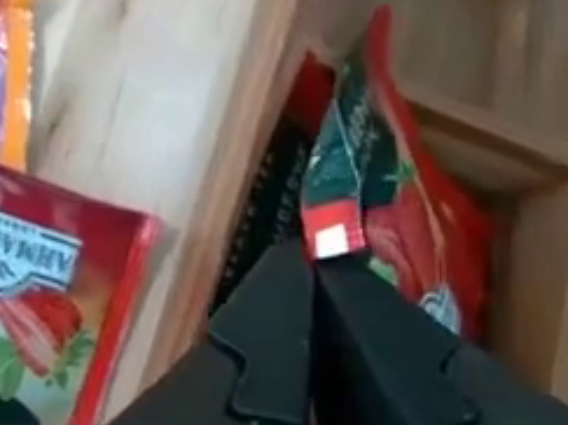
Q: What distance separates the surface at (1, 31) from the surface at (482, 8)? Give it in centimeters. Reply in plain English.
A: Best guess: 12.8 cm.
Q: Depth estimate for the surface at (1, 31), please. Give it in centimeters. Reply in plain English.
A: It's about 17.6 cm away.
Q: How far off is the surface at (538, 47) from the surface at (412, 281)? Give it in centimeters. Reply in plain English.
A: The distance is about 8.8 cm.
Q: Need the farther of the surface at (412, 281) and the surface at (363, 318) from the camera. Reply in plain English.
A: The surface at (412, 281) is more distant.
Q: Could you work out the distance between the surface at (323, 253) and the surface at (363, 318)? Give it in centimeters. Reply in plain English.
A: They're about 2.1 cm apart.
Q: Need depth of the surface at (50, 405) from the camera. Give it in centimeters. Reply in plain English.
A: Depth: 16.7 cm.
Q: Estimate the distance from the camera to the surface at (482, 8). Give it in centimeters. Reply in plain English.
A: Somewhere near 20.9 cm.
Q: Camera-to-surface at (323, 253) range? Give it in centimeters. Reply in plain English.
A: 10.2 cm, roughly.
